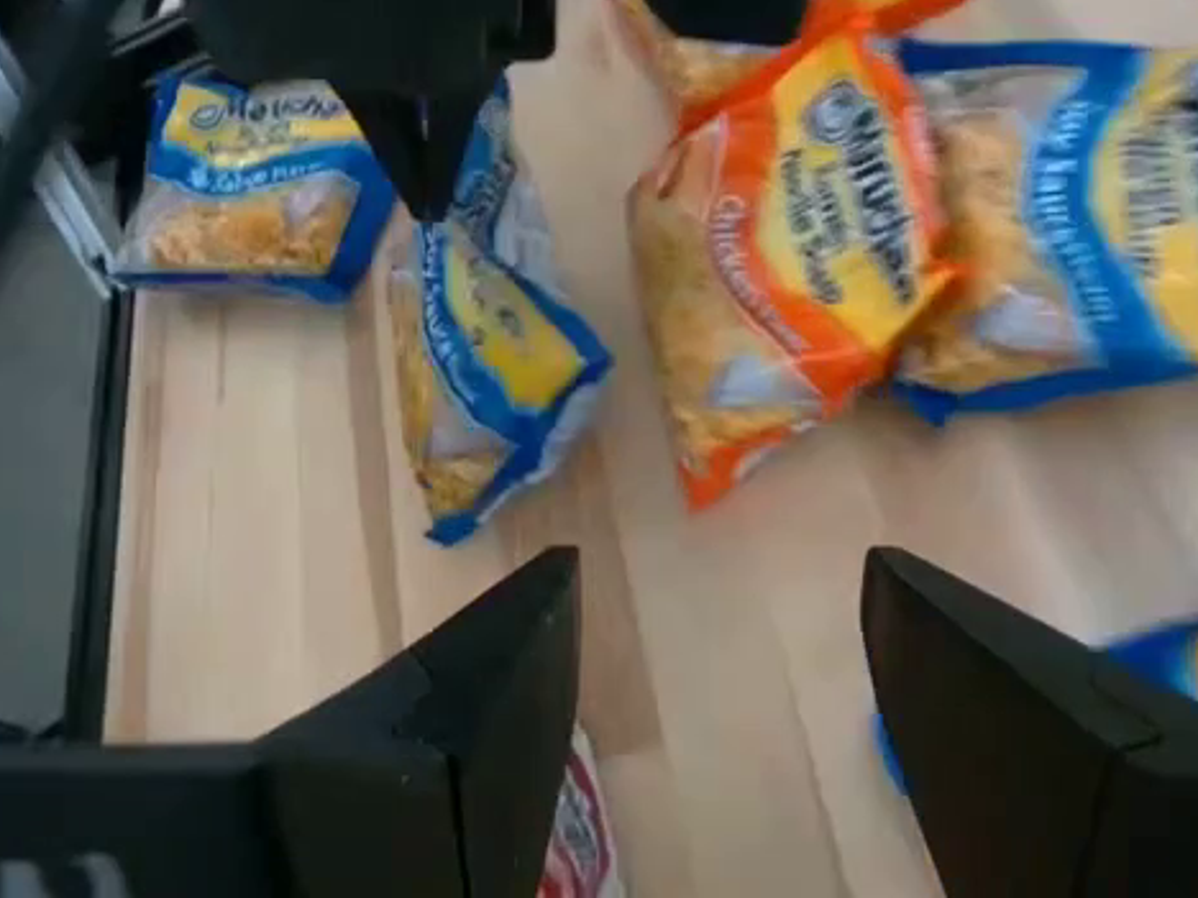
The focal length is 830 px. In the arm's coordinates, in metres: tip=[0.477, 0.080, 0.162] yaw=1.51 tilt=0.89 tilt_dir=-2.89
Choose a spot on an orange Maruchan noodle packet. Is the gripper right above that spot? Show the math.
Orange Maruchan noodle packet: pixel (787, 218)
Where the gripper would land: (880, 741)
Error right in the picture ≈ -0.005 m
Error up in the picture ≈ 0.160 m
Picture right, in the arm's axes = (cos(yaw), sin(yaw)) = (cos(1.51), sin(1.51)) = (0.061, 0.998)
Picture up, in the arm's axes = (-sin(yaw), cos(yaw)) = (-0.998, 0.061)
Move = error right × picture right + error up × picture up = -0.005 × (0.061, 0.998) + 0.160 × (-0.998, 0.061) = (-0.160, 0.005) m
Goal = tip + move = (0.477, 0.080) + (-0.160, 0.005) = (0.317, 0.085) m
Length of the move = √((-0.160)² + 0.005²) = 0.160 m
Lined up (within 0.02 m)? 0.160 ≥ 0.02, so no
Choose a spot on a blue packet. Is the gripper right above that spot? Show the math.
Blue packet: pixel (264, 205)
Where the gripper would land: (880, 741)
Error right in the picture ≈ -0.236 m
Error up in the picture ≈ 0.232 m
Picture right, in the arm's axes = (cos(yaw), sin(yaw)) = (cos(1.51), sin(1.51)) = (0.061, 0.998)
Picture up, in the arm's axes = (-sin(yaw), cos(yaw)) = (-0.998, 0.061)
Move = error right × picture right + error up × picture up = -0.236 × (0.061, 0.998) + 0.232 × (-0.998, 0.061) = (-0.246, -0.221) m
Goal = tip + move = (0.477, 0.080) + (-0.246, -0.221) = (0.231, -0.141) m
Length of the move = √((-0.246)² + (-0.221)²) = 0.331 m
Lined up (within 0.02 m)? 0.331 ≥ 0.02, so no
